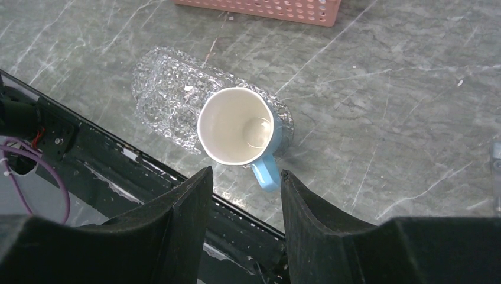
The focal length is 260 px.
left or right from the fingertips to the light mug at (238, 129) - left
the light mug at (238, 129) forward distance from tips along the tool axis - 16 cm
